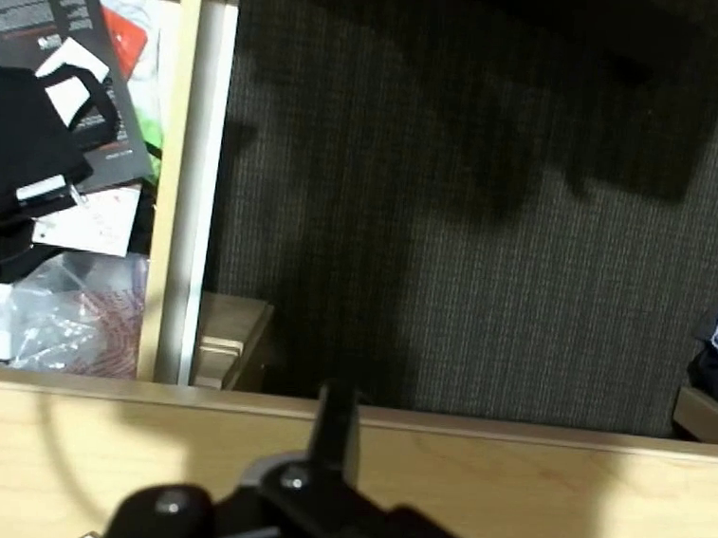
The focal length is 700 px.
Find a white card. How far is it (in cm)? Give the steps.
Position in the image: (93, 223)
Edge pixels: (81, 251), (89, 193)
Apparent size = sqrt((89 - 81)^2 + (251 - 193)^2) = 59 px
True size ≈ 3.9 cm
Depth = focal length * true size / apparent size = 700 * 3.9 / 59 = 46.3 cm
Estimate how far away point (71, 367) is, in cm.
44.4
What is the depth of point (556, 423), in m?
1.193
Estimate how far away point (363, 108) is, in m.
1.040
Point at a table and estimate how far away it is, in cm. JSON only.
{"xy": [464, 483], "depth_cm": 39.0}
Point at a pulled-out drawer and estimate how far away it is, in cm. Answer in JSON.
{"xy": [173, 190], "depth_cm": 46.0}
